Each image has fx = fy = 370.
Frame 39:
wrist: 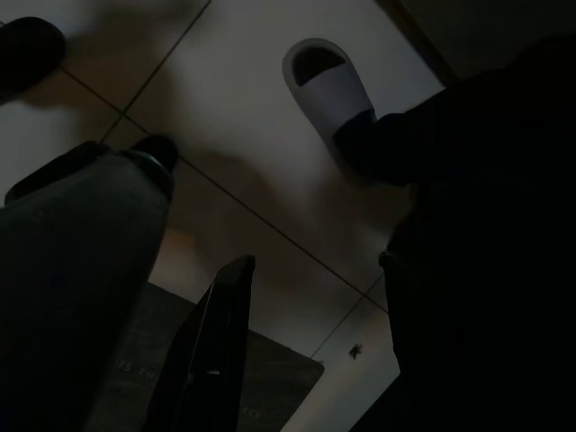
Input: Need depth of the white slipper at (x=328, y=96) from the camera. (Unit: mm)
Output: 535
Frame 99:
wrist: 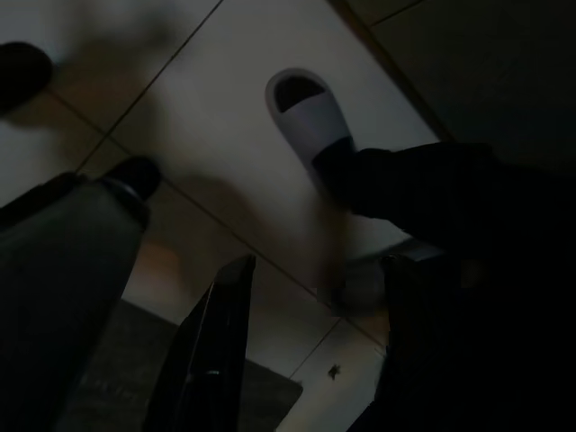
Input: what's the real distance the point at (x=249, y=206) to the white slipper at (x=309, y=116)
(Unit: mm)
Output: 177
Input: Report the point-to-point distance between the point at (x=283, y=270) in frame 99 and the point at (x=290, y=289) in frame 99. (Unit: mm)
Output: 44
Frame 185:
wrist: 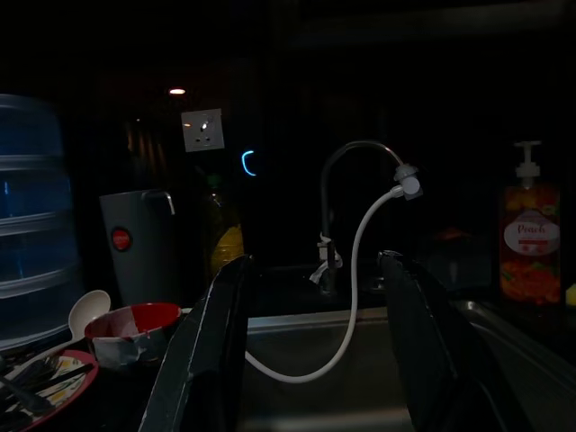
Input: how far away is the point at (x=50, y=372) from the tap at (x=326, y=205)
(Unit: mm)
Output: 506
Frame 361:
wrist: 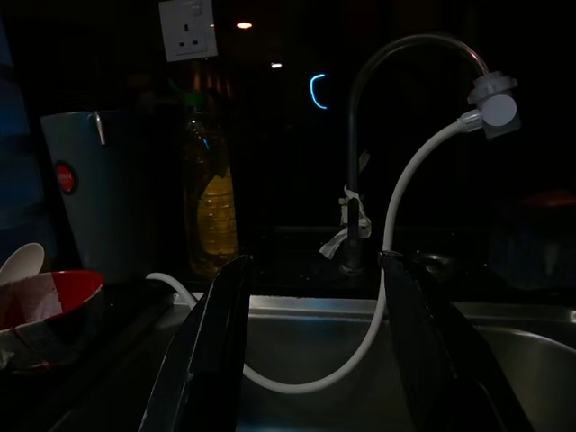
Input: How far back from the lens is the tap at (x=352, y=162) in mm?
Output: 475
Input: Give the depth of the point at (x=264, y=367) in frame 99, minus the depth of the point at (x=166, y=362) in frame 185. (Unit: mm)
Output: 648
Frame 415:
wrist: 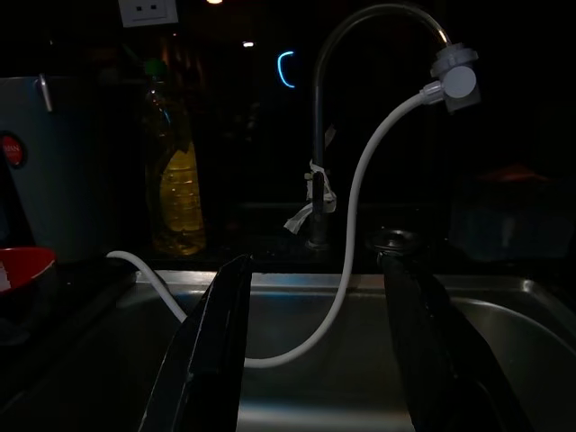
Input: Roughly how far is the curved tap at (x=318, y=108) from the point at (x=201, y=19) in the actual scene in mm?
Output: 214
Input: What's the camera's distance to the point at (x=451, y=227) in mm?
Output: 507
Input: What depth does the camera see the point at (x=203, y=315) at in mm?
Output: 74
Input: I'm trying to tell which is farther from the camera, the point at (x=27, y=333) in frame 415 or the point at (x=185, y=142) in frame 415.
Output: point at (x=185, y=142) in frame 415
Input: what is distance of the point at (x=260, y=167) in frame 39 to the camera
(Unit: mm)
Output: 591
